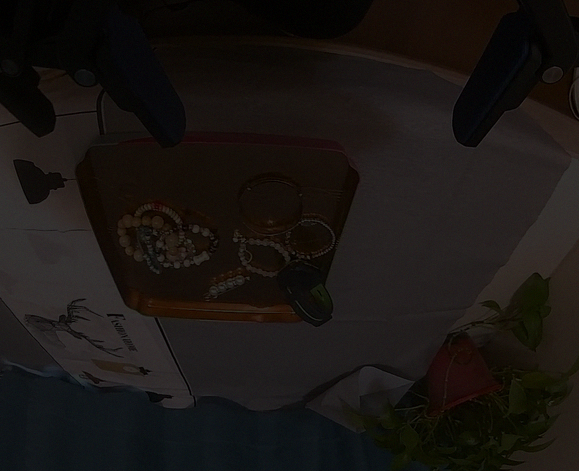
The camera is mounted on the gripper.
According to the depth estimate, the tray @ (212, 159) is 263 millimetres from the camera.
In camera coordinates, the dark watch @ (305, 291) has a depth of 333 millimetres.
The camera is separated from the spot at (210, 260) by 350 millimetres.
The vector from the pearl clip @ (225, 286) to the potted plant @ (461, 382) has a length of 441 millimetres.
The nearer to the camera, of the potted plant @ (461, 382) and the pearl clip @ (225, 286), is the pearl clip.
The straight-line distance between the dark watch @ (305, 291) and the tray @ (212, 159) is 165 millimetres.
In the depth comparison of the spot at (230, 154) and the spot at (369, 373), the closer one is the spot at (230, 154).
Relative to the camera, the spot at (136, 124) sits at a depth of 229 millimetres.
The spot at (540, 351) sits 450 millimetres from the camera.
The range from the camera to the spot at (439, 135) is 258 millimetres.
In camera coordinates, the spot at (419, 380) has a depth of 558 millimetres.
